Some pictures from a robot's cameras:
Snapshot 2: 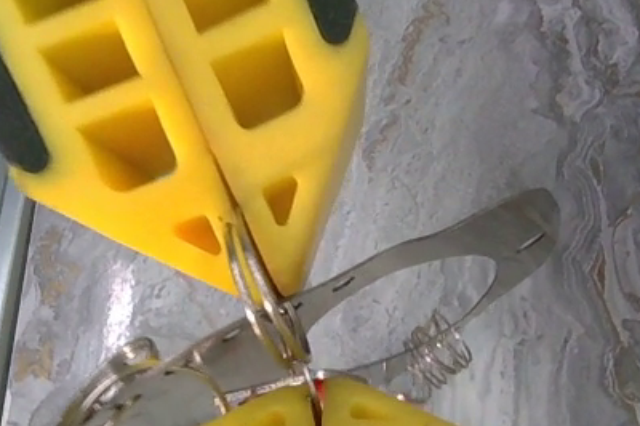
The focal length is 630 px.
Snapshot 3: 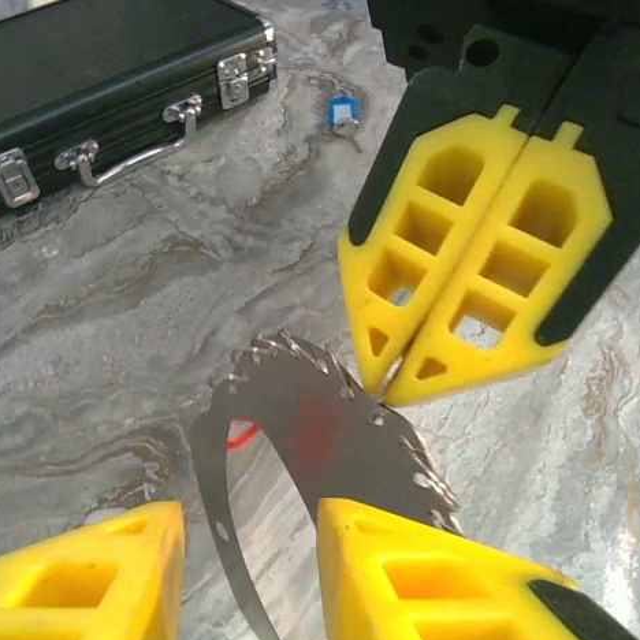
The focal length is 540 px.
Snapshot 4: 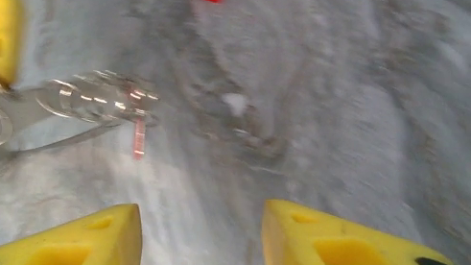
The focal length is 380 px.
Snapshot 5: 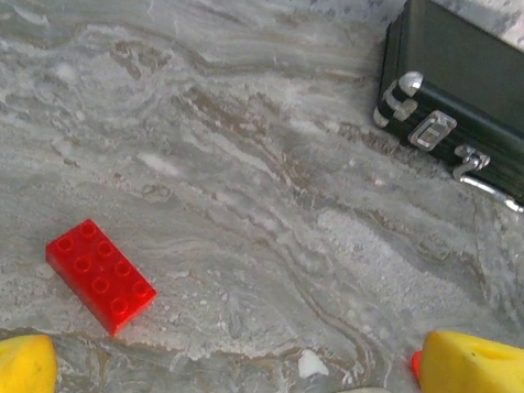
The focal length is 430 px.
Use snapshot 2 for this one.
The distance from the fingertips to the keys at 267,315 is 0.017 m.
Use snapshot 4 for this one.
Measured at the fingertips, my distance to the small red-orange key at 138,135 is 0.195 m.
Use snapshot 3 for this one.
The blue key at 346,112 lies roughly 0.441 m from the fingertips.
